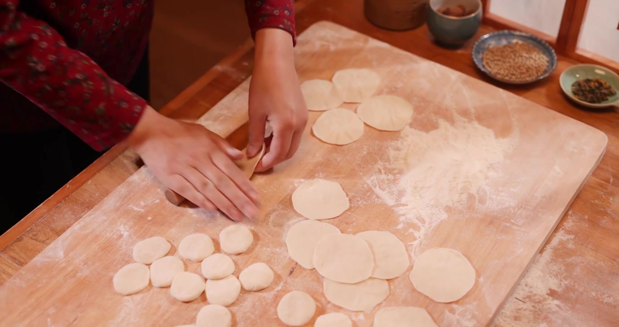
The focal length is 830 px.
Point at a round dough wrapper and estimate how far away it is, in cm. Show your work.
Position in the image: (442, 274)
Opposite edges: (412, 269), (474, 280)
Span in pixels = sqrt((474 - 412)^2 + (280 - 269)^2) = 63 px
Physical span ≈ 7.6 cm
Distance = focal length * physical span / span in pixels = 830 * 7.6 / 63 = 100.1 cm
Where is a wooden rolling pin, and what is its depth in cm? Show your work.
Position in the image: (244, 163)
Opposite edges: (170, 202), (272, 130)
Span in pixels = sqrt((272 - 170)^2 + (202 - 130)^2) = 125 px
Physical span ≈ 16.9 cm
Distance = focal length * physical span / span in pixels = 830 * 16.9 / 125 = 112.2 cm
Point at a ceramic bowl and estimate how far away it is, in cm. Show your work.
Position in the image: (510, 39)
Opposite edges: (473, 46), (556, 57)
Span in pixels = sqrt((556 - 473)^2 + (57 - 46)^2) = 84 px
Physical span ≈ 12.9 cm
Distance = focal length * physical span / span in pixels = 830 * 12.9 / 84 = 127.5 cm
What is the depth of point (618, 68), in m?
1.234
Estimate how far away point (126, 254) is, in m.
1.029
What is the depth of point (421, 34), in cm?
135.1
